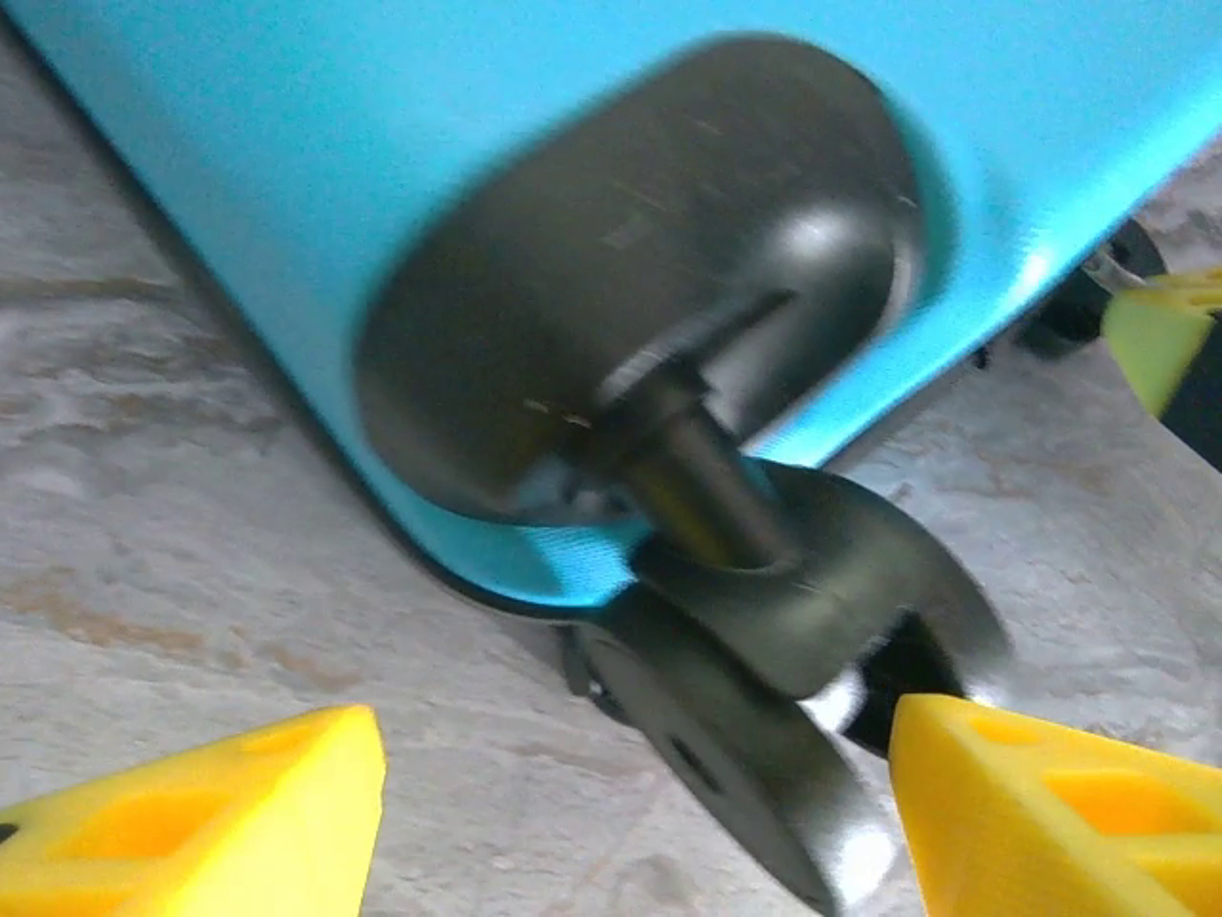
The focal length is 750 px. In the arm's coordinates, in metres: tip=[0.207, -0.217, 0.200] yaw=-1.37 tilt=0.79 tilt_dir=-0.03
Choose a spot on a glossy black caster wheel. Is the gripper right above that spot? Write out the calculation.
Glossy black caster wheel: at (821, 631)
Where the gripper would land: (516, 720)
Gap right in the image: about 0.025 m
Gap up in the image: about 0.013 m
Image right, in the arm's axes = (cos(yaw), sin(yaw)) = (cos(-1.37), sin(-1.37)) = (0.199, -0.980)
Image up, in the arm's axes = (-sin(yaw), cos(yaw)) = (0.980, 0.199)
Move = gap right * image right + gap up * image up = 0.025 * (0.199, -0.980) + 0.013 * (0.980, 0.199) = (0.018, -0.022) m
Target = tip + move = (0.207, -0.217) + (0.018, -0.022) = (0.225, -0.239) m
Length of the move = sqrt(0.018^2 + (-0.022)^2) = 0.028 m
Lined up (within 0.02 m)? 0.028 >= 0.02, so no
